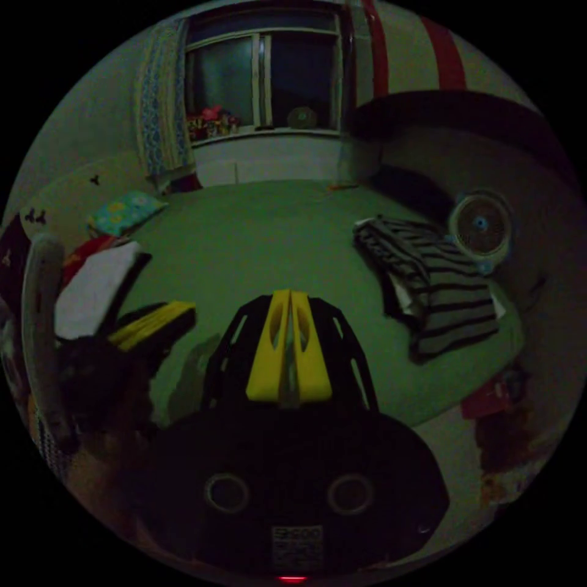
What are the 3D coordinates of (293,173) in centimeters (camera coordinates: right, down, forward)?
(-0.9, -139.4, 162.3)

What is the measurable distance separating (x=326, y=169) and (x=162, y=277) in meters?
1.947

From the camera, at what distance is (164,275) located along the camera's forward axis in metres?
0.479

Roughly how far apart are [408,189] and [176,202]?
2061 mm

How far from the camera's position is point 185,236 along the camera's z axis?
0.674 meters

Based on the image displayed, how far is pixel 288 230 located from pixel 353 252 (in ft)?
0.917

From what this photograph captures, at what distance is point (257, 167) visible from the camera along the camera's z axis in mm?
1544

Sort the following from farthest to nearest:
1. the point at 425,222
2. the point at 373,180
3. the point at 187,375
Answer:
the point at 373,180, the point at 425,222, the point at 187,375

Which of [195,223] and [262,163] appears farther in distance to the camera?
[262,163]

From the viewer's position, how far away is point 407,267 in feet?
1.036

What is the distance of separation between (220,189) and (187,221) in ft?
2.994

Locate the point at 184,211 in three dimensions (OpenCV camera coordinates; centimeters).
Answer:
(-79.6, -63.7, 100.1)

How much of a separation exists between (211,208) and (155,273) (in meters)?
0.700

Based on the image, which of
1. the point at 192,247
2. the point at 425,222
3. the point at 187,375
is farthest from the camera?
the point at 425,222

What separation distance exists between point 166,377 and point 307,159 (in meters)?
2.128

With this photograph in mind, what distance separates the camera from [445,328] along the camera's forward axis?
9.41 inches

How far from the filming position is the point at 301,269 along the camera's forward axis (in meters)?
0.480

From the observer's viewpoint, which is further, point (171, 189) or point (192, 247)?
point (171, 189)

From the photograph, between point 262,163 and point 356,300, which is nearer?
point 356,300

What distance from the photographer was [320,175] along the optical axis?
5.392 ft

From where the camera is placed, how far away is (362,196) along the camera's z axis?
1.125m

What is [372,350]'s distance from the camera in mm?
314

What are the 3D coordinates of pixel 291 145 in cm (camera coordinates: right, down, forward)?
(-2.8, -162.7, 140.0)
